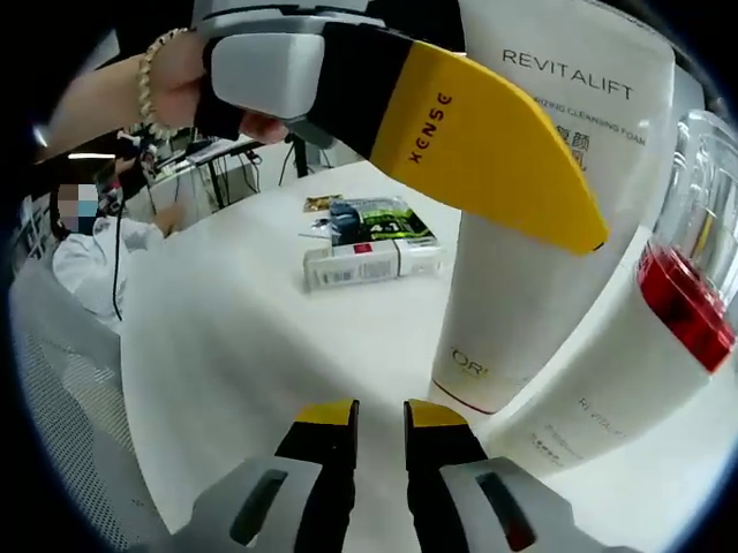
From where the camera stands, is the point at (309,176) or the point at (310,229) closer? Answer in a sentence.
Of the point at (309,176) and the point at (310,229), the shallower in depth is the point at (310,229).

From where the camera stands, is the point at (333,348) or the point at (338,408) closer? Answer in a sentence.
Of the point at (333,348) and the point at (338,408), the shallower in depth is the point at (338,408).

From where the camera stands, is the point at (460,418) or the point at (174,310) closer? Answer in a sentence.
Of the point at (460,418) and the point at (174,310), the shallower in depth is the point at (460,418).

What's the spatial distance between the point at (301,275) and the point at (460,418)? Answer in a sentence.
The real-world distance between the point at (301,275) and the point at (460,418) is approximately 19.4cm.

